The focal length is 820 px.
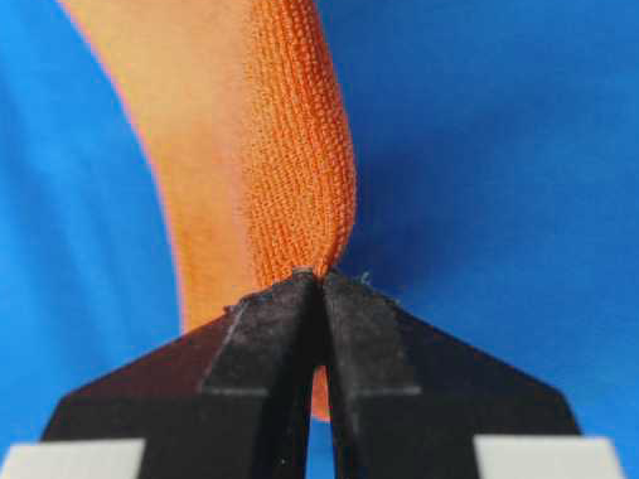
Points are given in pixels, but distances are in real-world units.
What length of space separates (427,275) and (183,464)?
252mm

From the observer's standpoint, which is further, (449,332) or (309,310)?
(449,332)

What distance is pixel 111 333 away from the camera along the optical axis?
0.336 metres

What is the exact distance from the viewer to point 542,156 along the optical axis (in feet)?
1.069

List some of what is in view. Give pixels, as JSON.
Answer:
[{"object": "orange towel", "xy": [269, 132]}]

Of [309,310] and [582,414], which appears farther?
[582,414]

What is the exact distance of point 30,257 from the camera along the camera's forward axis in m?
0.351

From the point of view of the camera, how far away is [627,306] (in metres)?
0.307

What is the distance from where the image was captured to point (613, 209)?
0.316 m

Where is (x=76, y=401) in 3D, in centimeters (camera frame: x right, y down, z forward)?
(-2.5, 1.6, 8.3)

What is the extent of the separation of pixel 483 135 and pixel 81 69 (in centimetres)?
18.0

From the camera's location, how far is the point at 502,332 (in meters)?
0.313

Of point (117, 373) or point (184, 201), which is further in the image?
point (184, 201)

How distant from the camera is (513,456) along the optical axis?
0.076 meters

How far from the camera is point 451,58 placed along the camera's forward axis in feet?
1.122

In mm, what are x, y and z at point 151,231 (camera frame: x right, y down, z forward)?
(-70, -3, 344)

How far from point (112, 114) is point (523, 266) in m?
0.187
